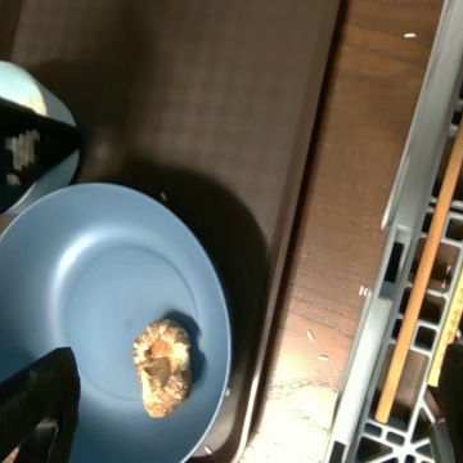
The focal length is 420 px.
How much more forward travel do the fingers need to be level with the blue plate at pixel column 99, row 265? Report lengths in inches. -> 8.3 inches
Which way should I jog the tool to line it up with the blue plate, left or right? -> left
